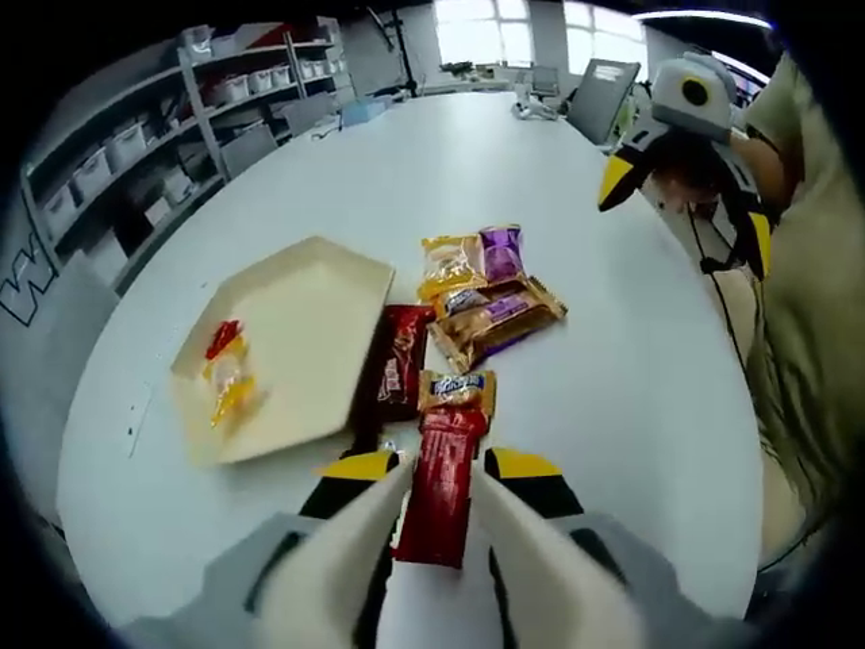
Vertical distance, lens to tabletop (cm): 15
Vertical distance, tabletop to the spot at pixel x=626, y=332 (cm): 0
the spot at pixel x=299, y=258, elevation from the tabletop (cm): 2
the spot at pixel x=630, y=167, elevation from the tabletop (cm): 9
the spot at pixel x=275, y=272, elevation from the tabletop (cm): 2
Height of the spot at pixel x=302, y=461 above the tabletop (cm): 0
